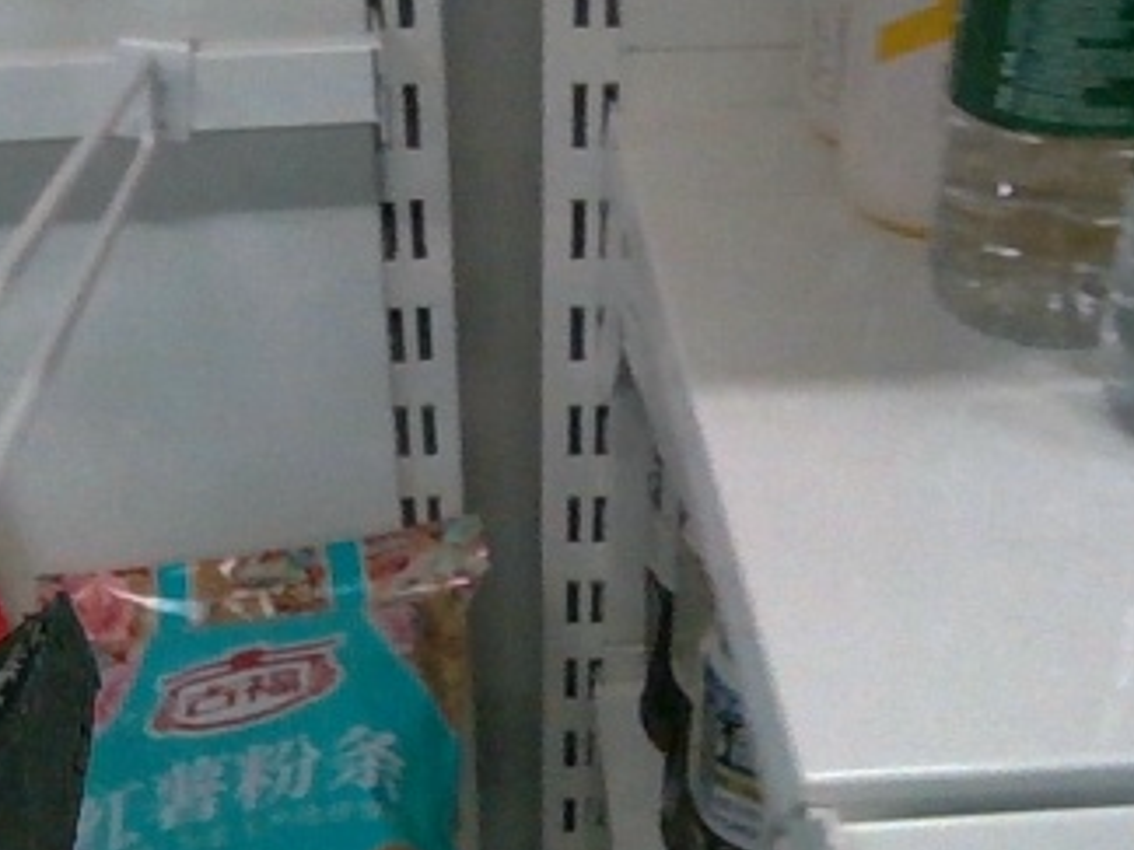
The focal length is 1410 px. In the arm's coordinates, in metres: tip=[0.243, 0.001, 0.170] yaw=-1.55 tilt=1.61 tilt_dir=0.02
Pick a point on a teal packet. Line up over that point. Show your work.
Teal packet: at (274, 788)
Where the gripper would land: below the picture
Error right in the picture ≈ -0.107 m
Error up in the picture ≈ 0.283 m
Picture right, in the arm's axes = (cos(yaw), sin(yaw)) = (cos(-1.55), sin(-1.55)) = (0.021, -1.000)
Picture up, in the arm's axes = (-sin(yaw), cos(yaw)) = (1.000, 0.021)
Move = error right × picture right + error up × picture up = -0.107 × (0.021, -1.000) + 0.283 × (1.000, 0.021) = (0.281, 0.113) m
Goal = tip + move = (0.243, 0.001) + (0.281, 0.113) = (0.524, 0.114) m
Distance to move = √(0.281² + 0.113²) = 0.303 m
Lined up before the move (within 0.02 m)? 0.303 ≥ 0.02, so no
